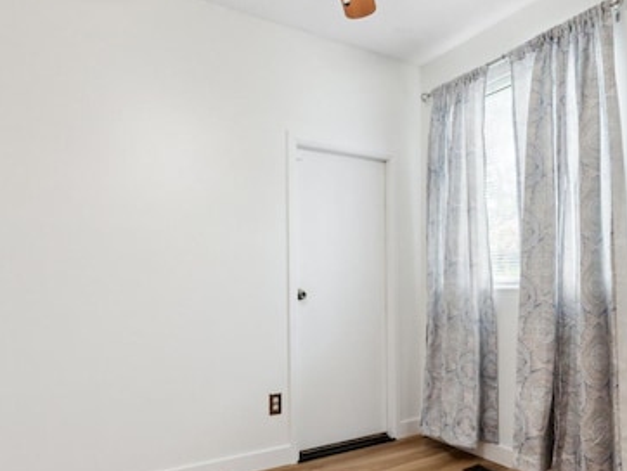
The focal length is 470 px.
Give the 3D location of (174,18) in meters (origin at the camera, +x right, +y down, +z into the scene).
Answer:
(-0.70, -1.13, 2.81)

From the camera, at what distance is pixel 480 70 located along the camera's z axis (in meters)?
2.86

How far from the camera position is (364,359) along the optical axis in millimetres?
3143

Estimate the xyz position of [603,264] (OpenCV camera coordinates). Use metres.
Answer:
(1.35, 0.13, 2.01)

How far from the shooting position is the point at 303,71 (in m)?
3.11

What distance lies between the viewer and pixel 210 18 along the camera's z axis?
114 inches

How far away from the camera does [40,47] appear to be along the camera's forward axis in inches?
98.9

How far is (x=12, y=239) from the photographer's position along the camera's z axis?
2.36 m

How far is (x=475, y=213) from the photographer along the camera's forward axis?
2.78m

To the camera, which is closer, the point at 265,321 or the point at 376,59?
the point at 265,321

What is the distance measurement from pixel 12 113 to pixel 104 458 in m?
1.65

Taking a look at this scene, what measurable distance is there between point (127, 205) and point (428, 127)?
6.56ft

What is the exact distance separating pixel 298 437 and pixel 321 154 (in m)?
1.80

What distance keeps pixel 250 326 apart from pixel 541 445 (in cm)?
170

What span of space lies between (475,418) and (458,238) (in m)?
1.11

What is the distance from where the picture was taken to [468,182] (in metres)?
2.85

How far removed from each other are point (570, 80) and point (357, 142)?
4.53 feet

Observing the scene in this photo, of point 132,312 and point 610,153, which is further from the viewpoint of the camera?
point 132,312

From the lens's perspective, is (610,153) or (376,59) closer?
(610,153)

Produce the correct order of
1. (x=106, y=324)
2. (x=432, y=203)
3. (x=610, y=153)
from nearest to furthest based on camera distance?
(x=610, y=153)
(x=106, y=324)
(x=432, y=203)

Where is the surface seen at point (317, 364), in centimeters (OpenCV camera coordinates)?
(5, 84, 300)

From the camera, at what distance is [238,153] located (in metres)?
2.87

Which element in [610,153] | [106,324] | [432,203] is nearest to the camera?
[610,153]
